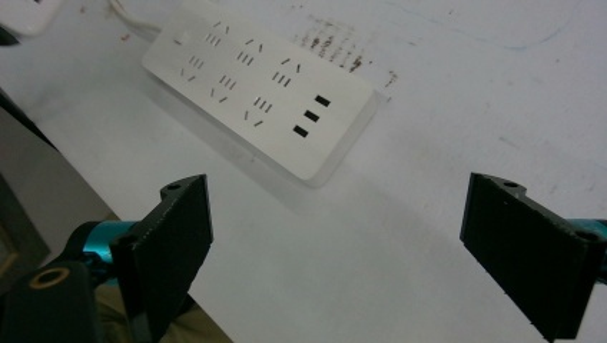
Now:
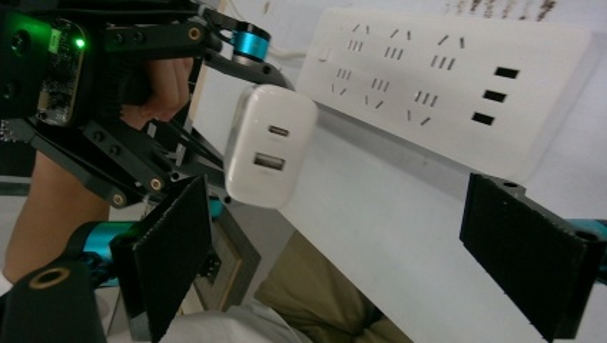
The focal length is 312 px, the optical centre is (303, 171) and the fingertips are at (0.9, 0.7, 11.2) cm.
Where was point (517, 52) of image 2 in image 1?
[331, 88]
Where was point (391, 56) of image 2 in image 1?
[242, 60]
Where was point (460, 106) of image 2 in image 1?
[287, 118]
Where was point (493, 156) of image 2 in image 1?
[302, 162]
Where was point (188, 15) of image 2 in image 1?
out of view
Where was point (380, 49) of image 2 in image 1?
[234, 51]
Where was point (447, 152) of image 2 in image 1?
[270, 152]
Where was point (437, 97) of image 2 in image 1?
[271, 106]
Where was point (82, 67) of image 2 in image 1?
out of view
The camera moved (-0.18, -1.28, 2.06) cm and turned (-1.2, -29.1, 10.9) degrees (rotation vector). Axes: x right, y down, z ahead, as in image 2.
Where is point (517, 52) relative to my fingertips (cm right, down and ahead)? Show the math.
Same point in image 1: (331, 88)
Lens distortion: small, but the parallax is too slight for a reliable depth
Depth ≈ 17.3 cm
Right of the camera ≈ 12.0 cm
Down from the camera ≈ -6.7 cm
Offset = (right, down, depth) − fingertips = (12.0, -6.7, 17.3) − (0.9, 0.7, 11.2) = (11.1, -7.4, 6.1) cm
Would closing now pinch that exact spot? no
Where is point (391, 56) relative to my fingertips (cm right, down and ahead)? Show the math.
Same point in image 1: (242, 60)
Lens distortion: small
Without the rotation = (242, 60) rotated by (1.2, 29.1, -10.9) degrees = (382, 49)
Parallax in x = 382 − 391 = -9 px, too small to triangulate
Depth ≈ 23.6 cm
Right of the camera = (x − centre x) × depth ÷ focal length = (391 − 303) × 23.6 ÷ 312 = 6.7 cm
Down from the camera = (y − centre y) × depth ÷ focal length = (56 − 171) × 23.6 ÷ 312 = -8.7 cm
Offset = (right, down, depth) − fingertips = (6.7, -8.7, 23.6) − (0.9, 0.7, 11.2) = (5.8, -9.4, 12.4) cm
Would closing now pinch that exact spot? no
